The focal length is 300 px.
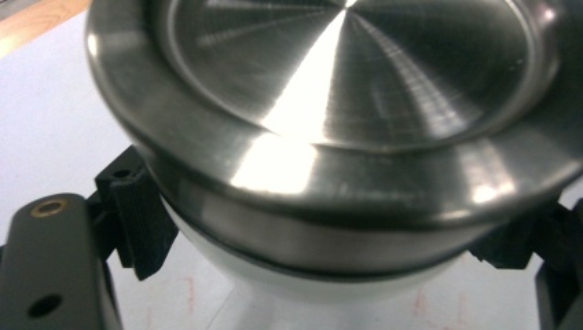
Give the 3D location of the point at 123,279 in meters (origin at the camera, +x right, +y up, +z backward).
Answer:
(-0.097, -0.066, -0.170)

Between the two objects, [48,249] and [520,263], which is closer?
[48,249]

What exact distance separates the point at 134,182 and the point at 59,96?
9.55 inches

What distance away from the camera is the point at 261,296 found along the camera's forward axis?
16.6 cm

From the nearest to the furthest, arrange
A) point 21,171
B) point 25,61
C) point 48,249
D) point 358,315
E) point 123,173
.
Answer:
1. point 48,249
2. point 123,173
3. point 358,315
4. point 21,171
5. point 25,61

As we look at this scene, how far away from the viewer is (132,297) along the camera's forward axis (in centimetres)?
16.5

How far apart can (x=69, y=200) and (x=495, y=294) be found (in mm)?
205

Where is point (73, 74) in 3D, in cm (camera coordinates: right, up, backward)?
(-19.4, 8.0, -26.3)

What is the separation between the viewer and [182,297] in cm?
16.5

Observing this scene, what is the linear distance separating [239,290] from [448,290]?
4.66 inches

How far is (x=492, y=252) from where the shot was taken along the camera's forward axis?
0.260 ft

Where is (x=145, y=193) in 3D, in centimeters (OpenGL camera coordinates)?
(-3.8, -0.7, -7.7)

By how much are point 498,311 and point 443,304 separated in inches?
1.17

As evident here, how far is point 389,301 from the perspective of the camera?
0.541 feet

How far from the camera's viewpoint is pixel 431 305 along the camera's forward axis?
164 mm

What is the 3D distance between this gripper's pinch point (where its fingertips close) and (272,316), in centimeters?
10.2

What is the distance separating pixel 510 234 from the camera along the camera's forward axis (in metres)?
0.075

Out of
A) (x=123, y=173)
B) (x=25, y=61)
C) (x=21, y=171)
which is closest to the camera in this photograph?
(x=123, y=173)

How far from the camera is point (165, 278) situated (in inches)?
6.71

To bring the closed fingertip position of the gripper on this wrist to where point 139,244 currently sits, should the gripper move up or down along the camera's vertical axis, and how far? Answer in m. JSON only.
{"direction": "down", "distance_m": 0.025}

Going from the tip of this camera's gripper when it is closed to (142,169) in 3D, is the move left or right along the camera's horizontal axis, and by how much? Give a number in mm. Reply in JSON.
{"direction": "left", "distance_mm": 44}

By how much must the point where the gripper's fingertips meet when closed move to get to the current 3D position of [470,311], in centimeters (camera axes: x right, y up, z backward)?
(9.4, -8.5, -5.5)

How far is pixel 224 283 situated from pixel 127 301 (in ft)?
0.176

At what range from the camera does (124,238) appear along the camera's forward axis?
0.078 meters

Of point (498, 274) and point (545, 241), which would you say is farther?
point (498, 274)

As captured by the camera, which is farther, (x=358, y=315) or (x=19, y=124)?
(x=19, y=124)

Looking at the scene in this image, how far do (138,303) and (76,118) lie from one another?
0.160 meters
